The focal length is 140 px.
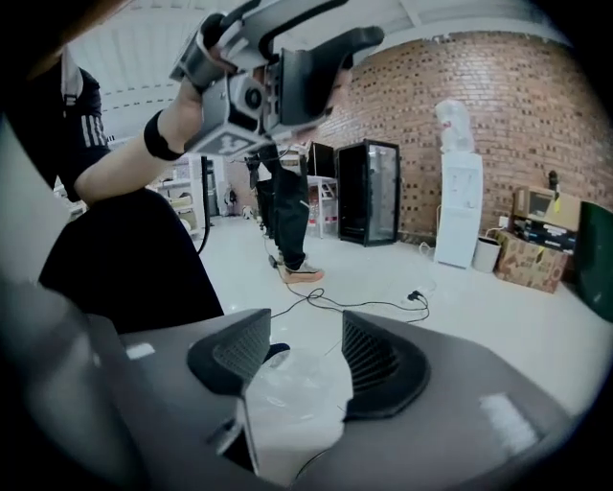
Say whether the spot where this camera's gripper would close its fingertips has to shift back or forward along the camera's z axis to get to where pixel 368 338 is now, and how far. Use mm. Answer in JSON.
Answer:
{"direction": "back", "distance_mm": 33}

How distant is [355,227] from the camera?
1521 mm

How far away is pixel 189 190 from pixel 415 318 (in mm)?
3122

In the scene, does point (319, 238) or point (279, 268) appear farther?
point (319, 238)

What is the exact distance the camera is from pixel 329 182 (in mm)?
1787

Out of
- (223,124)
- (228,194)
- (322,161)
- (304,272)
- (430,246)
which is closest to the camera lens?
(223,124)

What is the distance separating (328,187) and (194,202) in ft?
7.06

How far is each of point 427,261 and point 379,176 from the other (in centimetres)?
89.0

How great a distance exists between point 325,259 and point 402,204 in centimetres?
107.3

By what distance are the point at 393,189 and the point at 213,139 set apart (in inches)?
63.75

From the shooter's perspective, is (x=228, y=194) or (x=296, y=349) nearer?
(x=296, y=349)

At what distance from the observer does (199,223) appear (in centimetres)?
215.9

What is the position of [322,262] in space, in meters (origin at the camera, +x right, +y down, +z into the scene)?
(0.121, 0.177, 1.150)

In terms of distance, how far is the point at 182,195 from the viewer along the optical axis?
194.0 centimetres

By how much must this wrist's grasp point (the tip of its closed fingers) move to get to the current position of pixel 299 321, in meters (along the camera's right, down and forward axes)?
(-0.028, 0.303, 0.475)

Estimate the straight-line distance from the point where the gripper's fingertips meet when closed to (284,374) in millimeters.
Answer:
446

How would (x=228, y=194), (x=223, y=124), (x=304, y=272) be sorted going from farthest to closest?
1. (x=228, y=194)
2. (x=304, y=272)
3. (x=223, y=124)

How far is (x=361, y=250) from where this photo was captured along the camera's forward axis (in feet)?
4.38

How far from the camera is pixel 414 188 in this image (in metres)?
1.25

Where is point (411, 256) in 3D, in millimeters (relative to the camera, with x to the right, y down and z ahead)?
(911, 142, 1101)

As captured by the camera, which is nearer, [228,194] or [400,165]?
[400,165]

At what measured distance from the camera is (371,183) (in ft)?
4.16

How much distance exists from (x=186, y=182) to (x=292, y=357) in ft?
9.21

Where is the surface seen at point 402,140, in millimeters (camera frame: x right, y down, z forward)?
(1007, -1054, 1178)

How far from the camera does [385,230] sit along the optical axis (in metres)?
1.44

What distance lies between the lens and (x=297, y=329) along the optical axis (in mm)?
541

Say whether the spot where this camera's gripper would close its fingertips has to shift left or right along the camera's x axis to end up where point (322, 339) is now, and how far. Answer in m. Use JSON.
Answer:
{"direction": "right", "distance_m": 0.064}
